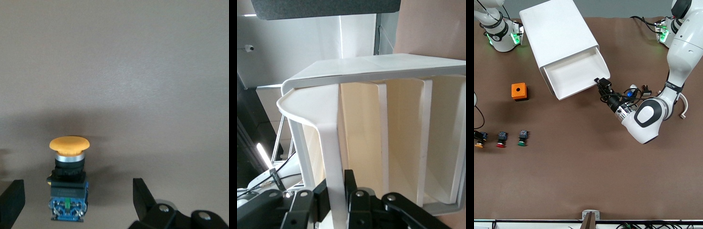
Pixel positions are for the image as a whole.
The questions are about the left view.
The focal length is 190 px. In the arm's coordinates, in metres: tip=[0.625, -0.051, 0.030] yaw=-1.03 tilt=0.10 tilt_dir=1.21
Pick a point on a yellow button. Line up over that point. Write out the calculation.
Yellow button: pixel (69, 176)
Spot straight below the gripper: (81, 173)
Gap right in the picture ~ -0.010 m
Gap up in the picture ~ -0.002 m
Picture right, in the arm's axes = (cos(yaw), sin(yaw)) = (cos(-1.03), sin(-1.03)) = (0.515, -0.857)
Picture up, in the arm's axes = (-sin(yaw), cos(yaw)) = (0.857, 0.515)
Move = gap right * picture right + gap up * picture up = -0.010 * (0.515, -0.857) + (-0.002) * (0.857, 0.515) = (-0.007, 0.008) m
Target = tip + move = (0.625, -0.051) + (-0.007, 0.008) = (0.618, -0.043) m
Distance to move = sqrt((-0.007)**2 + 0.008**2) = 0.011 m
Already lined up (within 0.02 m)? 0.011 < 0.02, so yes
